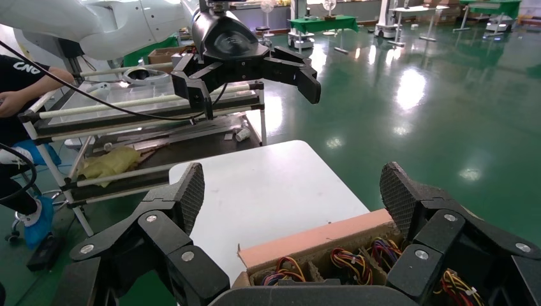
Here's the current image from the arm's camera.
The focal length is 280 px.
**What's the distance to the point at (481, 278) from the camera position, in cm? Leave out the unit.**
9.4

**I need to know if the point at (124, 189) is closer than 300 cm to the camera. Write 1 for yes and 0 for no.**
1

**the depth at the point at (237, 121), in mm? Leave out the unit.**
1901

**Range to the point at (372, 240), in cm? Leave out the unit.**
43.1

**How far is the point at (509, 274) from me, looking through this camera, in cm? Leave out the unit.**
8.2

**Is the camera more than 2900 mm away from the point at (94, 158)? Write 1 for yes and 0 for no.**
0

